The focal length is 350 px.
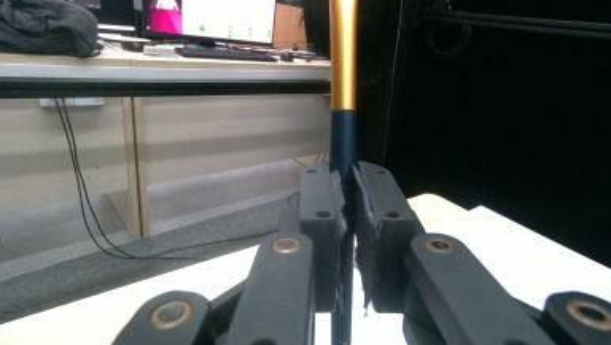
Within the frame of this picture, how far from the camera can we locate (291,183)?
7.024ft

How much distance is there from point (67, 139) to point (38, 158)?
10.1 centimetres

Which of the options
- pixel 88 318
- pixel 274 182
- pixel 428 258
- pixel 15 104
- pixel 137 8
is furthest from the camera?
pixel 274 182

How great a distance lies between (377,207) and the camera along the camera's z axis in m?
0.080

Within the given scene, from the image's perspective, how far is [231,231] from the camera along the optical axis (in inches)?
64.50

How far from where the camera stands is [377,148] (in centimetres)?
156.6

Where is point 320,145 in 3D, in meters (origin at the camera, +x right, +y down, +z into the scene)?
(0.089, -0.160, 2.032)

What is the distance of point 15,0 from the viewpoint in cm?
94.8

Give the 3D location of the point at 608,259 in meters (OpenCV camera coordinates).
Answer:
(0.925, 0.267, 1.033)

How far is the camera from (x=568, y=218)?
43.52 inches

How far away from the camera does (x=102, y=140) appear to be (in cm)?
122.5

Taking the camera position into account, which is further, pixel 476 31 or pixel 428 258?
pixel 476 31

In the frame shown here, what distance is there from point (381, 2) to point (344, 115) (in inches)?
55.09

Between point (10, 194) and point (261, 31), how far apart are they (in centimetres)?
127.0

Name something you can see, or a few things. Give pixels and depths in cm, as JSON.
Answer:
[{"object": "handle", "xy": [341, 67], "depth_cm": 9.2}]

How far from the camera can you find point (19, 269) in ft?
4.033

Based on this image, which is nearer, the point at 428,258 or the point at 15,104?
the point at 428,258

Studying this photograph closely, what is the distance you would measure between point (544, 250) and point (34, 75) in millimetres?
1054
